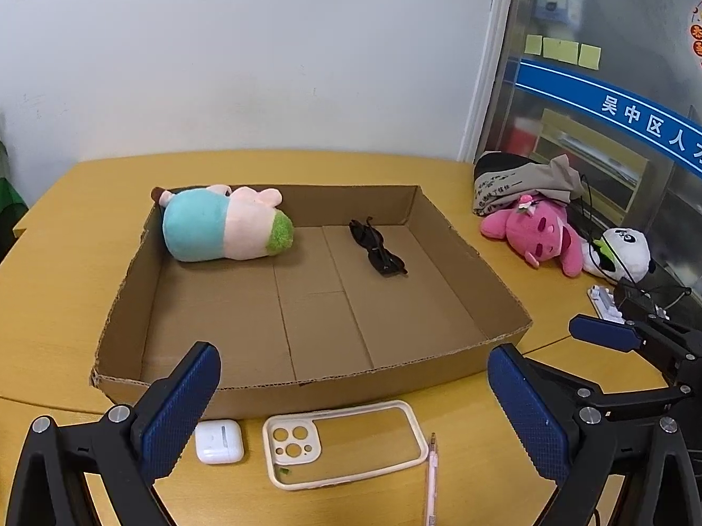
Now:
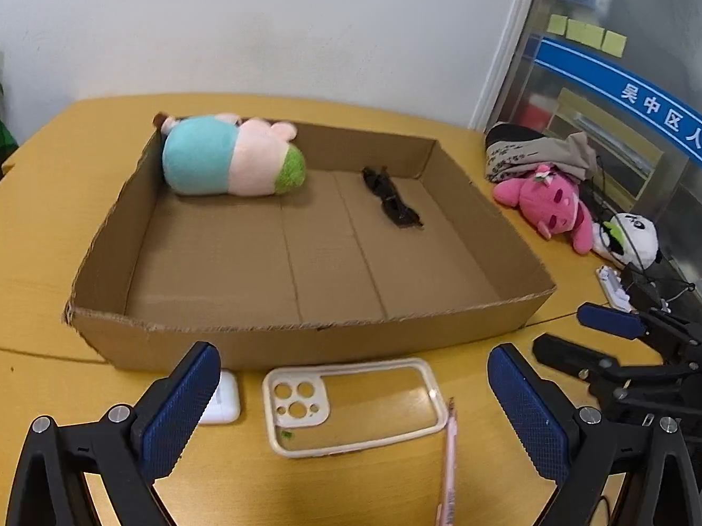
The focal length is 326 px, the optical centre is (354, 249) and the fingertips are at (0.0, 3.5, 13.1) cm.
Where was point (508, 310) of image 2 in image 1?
[483, 350]
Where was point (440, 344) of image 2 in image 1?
[423, 386]
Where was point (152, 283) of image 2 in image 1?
[163, 345]
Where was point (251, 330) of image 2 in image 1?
[246, 389]
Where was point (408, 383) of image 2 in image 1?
[392, 423]
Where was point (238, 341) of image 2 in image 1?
[238, 396]
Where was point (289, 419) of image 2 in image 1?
[286, 458]
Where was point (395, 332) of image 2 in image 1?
[379, 379]
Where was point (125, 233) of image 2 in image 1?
[136, 303]
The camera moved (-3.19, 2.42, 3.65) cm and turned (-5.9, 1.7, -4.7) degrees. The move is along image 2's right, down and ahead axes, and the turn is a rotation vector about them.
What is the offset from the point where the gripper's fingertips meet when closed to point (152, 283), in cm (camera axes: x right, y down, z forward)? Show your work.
Match in image 1: (163, 345)
Lens distortion: too large to triangulate
Estimated depth ~ 27.2 cm
Right of the camera ~ -19.6 cm
Down from the camera ~ 3.3 cm
From the fingertips = (right, down, depth) - fingertips = (-19.6, 3.3, 27.2) - (0.0, 3.5, 13.1) = (-19.6, -0.2, 14.1) cm
Would closing now pinch that exact spot? no
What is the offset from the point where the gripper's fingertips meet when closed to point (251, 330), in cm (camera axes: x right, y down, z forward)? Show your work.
Match in image 1: (246, 389)
Lens distortion: too large to triangulate
Estimated depth ~ 18.4 cm
Right of the camera ~ -6.2 cm
Down from the camera ~ 4.9 cm
From the fingertips = (right, down, depth) - fingertips = (-6.2, 4.9, 18.4) - (0.0, 3.5, 13.1) = (-6.2, 1.4, 5.3) cm
Would closing now pinch that exact spot? no
